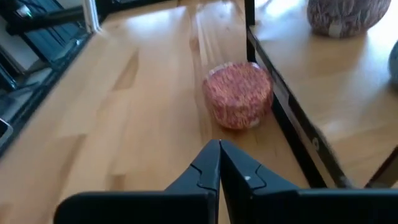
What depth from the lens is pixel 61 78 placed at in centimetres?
32.7

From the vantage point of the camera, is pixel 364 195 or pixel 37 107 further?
pixel 37 107

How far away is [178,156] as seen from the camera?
18.2 centimetres

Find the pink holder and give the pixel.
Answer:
[239,93]

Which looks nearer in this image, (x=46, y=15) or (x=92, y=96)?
(x=92, y=96)

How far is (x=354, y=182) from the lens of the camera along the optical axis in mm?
95

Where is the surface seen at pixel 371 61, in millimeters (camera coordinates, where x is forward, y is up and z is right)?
(153, 38, 130)

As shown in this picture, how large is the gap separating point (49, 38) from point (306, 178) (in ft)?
1.996

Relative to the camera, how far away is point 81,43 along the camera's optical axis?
16.48 inches

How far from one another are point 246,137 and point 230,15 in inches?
11.45

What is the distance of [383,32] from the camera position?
178mm

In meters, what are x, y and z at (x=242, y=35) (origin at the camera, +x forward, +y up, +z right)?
(0.323, 0.123, 0.065)

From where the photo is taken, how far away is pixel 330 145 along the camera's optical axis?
11.0cm

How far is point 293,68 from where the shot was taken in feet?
0.546

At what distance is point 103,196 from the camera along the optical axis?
34 mm

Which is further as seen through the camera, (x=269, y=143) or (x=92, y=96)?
(x=92, y=96)

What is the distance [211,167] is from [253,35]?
0.183m

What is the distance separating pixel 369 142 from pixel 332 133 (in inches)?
0.69
